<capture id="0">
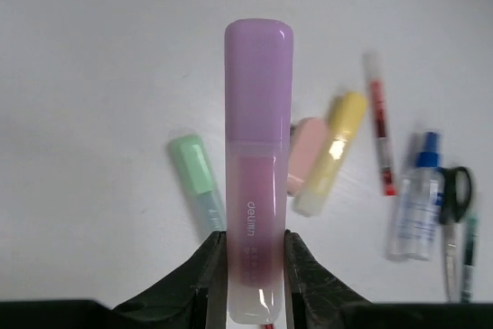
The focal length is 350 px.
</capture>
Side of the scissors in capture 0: right.
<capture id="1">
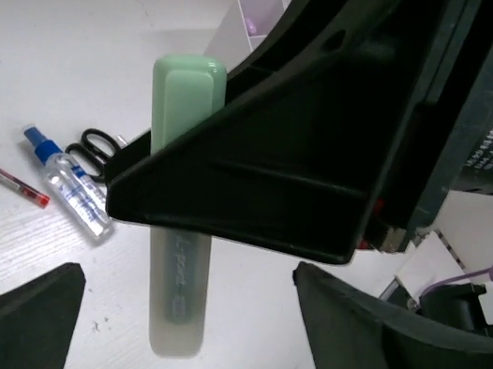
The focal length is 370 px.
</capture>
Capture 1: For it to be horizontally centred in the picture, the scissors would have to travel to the right.
